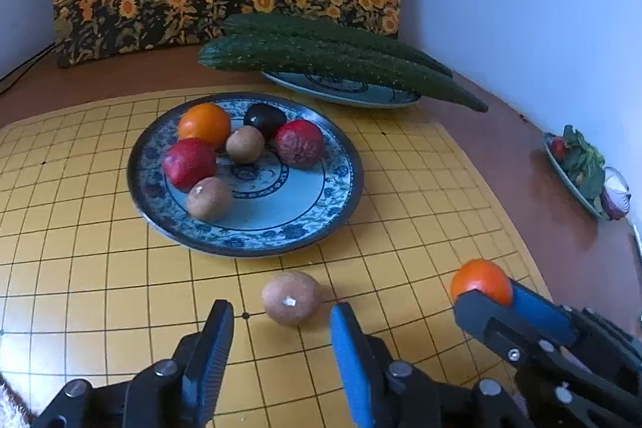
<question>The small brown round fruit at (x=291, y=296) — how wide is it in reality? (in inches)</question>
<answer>1.0 inches</answer>
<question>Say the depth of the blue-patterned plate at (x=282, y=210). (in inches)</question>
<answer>7.1 inches</answer>
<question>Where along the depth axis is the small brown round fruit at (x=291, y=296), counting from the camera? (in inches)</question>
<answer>5.0 inches</answer>
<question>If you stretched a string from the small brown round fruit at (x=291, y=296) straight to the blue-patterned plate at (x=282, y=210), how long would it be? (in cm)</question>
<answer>6.6 centimeters</answer>
